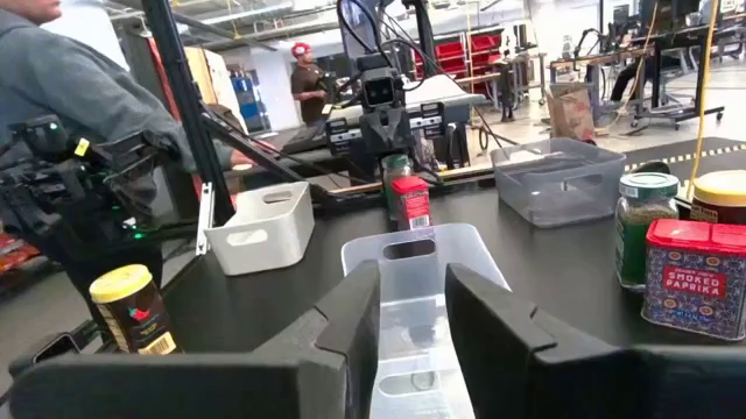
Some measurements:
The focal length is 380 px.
Camera frame question: should the TCP go up or down to point at the yellow-lidded spice jar @ (125, 296)?
Nudge it down.
Find the left/right offset of the yellow-lidded spice jar @ (125, 296) relative to the tips of the gripper.
Around 24.1 cm left.
I need to line up with the green-lidded jar @ (648, 190). How far sideways?
Looks like 23.3 cm right.
Forward distance along the tool axis, fingertips to the green-lidded jar @ (648, 190)?
22.9 cm along the approach axis.
How far to go forward till I'm level with the yellow-lidded spice jar @ (125, 296)?
It's 19.8 cm.
